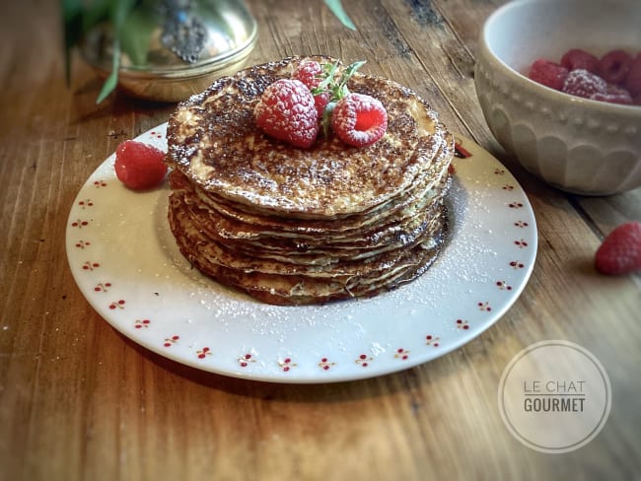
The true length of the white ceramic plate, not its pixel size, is 8.3 inches.
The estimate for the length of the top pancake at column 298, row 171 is 5.3 inches.
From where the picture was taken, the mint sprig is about 18.6 inches away.
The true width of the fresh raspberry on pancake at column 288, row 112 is 1.2 inches.
